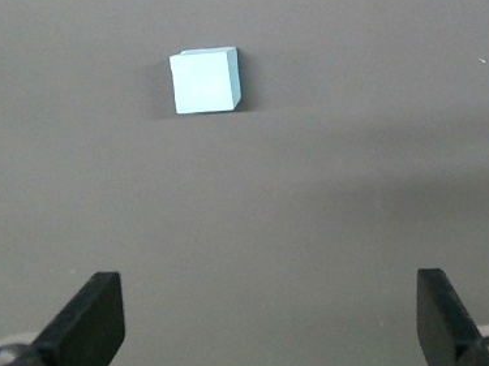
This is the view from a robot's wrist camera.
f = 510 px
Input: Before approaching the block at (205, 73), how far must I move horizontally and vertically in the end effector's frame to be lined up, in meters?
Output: 0.088 m left; 0.071 m up.
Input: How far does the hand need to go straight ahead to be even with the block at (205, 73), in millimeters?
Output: 344 mm.
